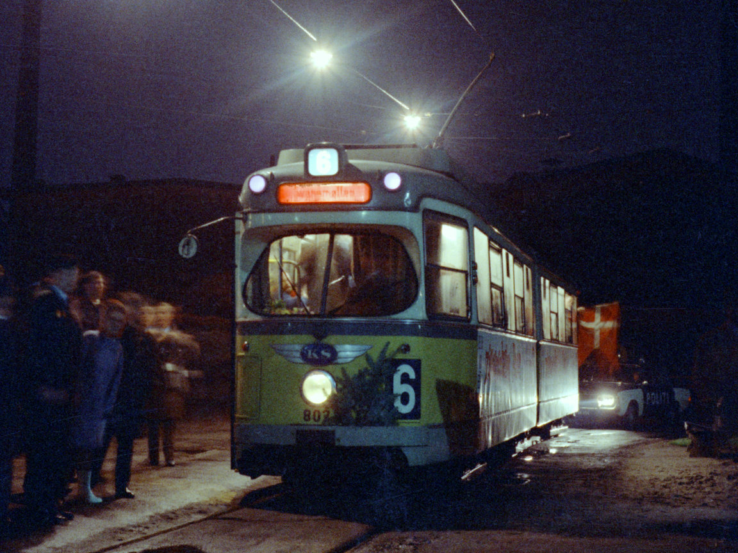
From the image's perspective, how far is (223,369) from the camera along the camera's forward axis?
23147 mm

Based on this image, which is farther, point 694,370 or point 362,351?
point 694,370

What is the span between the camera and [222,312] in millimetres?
28511

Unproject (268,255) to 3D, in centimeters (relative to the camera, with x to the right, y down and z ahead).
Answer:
(-88, -18, 783)

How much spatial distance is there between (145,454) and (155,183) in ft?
76.1

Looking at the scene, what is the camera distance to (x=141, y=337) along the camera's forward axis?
8.14 meters

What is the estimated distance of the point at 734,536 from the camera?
638 centimetres

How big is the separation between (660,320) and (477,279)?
2611 centimetres

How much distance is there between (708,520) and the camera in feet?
23.3

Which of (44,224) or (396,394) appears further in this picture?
(44,224)

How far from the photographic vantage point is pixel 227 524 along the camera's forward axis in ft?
22.6

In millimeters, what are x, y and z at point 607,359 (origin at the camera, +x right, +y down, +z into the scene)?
(5869, 2040, 22029)

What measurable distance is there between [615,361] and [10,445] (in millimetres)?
18035

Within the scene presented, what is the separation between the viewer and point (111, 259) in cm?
3377

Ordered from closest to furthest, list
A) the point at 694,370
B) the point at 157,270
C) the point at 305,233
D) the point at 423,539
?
1. the point at 423,539
2. the point at 305,233
3. the point at 694,370
4. the point at 157,270

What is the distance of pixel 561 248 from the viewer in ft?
146

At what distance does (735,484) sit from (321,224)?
16.9 ft

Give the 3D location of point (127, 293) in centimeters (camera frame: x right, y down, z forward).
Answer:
(-222, 16, 824)

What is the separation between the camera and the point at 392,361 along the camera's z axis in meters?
7.33

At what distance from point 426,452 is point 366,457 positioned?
492 millimetres

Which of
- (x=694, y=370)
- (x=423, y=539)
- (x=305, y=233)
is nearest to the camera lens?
(x=423, y=539)

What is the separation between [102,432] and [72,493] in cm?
85

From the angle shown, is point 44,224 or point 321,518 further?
point 44,224
